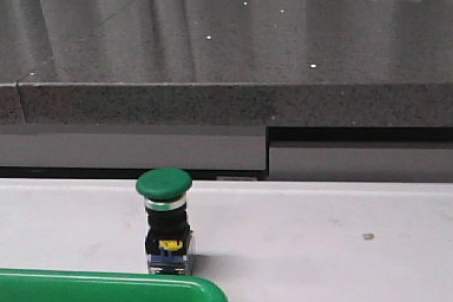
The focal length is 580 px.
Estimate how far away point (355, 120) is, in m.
0.503
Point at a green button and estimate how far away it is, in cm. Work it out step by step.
Location: (163, 184)
Endpoints: (136, 184), (190, 184)
Size in pixels = 190 - 136 = 54 px
Actual size ≈ 3.7 cm
Depth = focal length * actual size / size in pixels = 580 * 3.7 / 54 = 39.7 cm
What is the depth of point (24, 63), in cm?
58.7
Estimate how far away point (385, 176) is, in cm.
54.6
